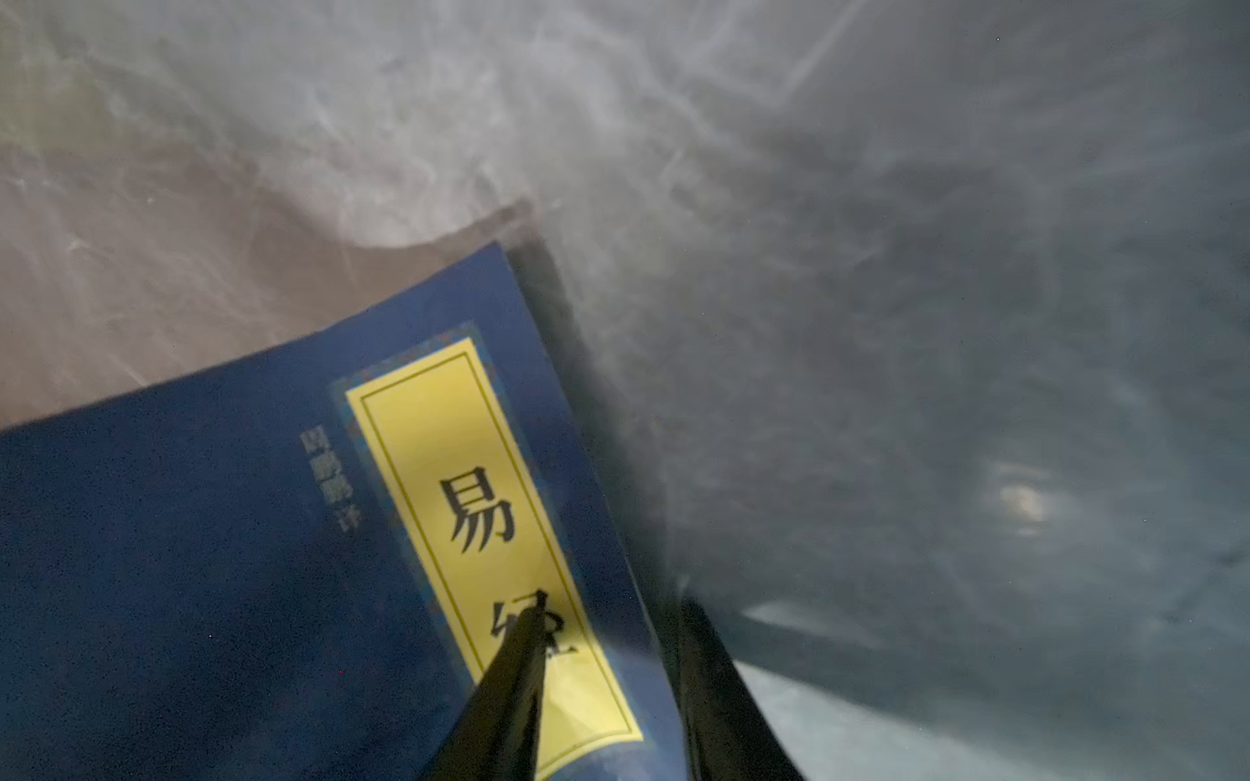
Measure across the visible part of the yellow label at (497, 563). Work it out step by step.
Actual size: about 2.8 cm
Edges: (433, 592), (555, 538)
Size in the image = sqrt((555 - 433)^2 + (592 - 538)^2) = 133 px
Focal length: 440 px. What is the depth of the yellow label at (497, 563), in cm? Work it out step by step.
Depth = focal length * actual size / size in the image = 440 * 2.8 / 133 = 9.3 cm
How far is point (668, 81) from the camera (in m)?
0.063
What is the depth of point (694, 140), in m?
0.064
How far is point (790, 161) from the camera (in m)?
0.060
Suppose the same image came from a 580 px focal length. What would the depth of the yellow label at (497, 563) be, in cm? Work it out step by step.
Depth = focal length * actual size / size in the image = 580 * 2.8 / 133 = 12.2 cm
